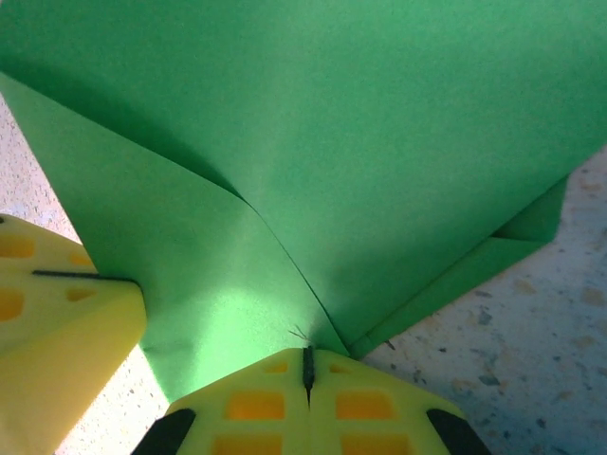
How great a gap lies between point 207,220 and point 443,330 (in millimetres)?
57

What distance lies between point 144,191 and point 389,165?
2.04 inches

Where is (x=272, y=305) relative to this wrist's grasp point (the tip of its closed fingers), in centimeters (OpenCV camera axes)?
(-1.0, -1.6, 0.1)

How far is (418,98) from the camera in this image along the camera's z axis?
0.063 m

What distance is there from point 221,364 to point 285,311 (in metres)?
0.031

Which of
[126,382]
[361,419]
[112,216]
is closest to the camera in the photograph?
[361,419]

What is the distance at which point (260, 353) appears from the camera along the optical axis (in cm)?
10.1

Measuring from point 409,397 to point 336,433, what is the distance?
0.056 ft

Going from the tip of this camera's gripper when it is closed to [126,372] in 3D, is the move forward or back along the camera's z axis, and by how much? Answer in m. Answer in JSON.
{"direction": "forward", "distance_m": 0.082}

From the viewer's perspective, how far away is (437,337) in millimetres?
73

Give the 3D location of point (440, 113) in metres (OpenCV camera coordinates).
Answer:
(0.022, -0.020, 0.061)

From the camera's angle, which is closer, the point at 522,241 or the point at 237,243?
the point at 522,241

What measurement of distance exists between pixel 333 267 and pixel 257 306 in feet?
0.085

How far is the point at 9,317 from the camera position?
7.1cm

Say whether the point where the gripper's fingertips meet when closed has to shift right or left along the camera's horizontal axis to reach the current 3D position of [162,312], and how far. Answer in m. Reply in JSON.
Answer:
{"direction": "left", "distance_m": 0.040}

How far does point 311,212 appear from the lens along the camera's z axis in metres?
0.080

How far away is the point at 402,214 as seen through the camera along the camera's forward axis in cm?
6.9

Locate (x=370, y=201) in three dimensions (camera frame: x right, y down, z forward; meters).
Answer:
(0.013, -0.006, 0.072)

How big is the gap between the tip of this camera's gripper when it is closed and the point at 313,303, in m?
0.018

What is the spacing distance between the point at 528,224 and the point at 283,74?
0.052 meters

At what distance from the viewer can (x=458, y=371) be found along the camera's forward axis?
7.1 cm

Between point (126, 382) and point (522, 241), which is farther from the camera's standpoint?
point (126, 382)

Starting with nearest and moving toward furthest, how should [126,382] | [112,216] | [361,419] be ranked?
[361,419]
[112,216]
[126,382]

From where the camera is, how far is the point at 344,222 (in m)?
0.076

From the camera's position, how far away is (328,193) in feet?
0.252

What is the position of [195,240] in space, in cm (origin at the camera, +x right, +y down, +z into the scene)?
(-2.6, 0.2, 8.9)
